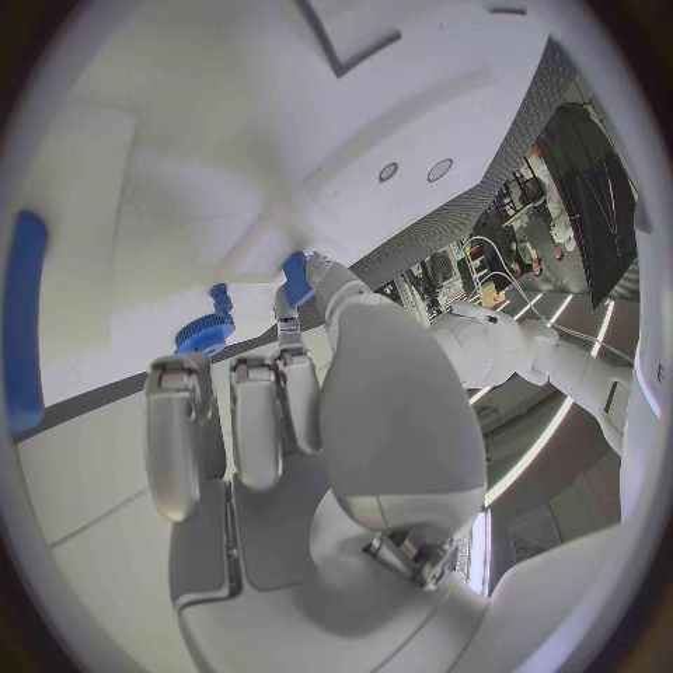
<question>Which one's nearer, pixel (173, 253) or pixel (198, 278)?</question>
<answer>Pixel (173, 253).</answer>
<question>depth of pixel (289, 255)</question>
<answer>It's 13.7 cm away.</answer>
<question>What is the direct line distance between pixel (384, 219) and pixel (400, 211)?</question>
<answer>It's about 1.6 cm.</answer>
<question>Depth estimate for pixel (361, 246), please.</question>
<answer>19.3 cm, roughly.</answer>
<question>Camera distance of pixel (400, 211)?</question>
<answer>Close to 15.3 cm.</answer>
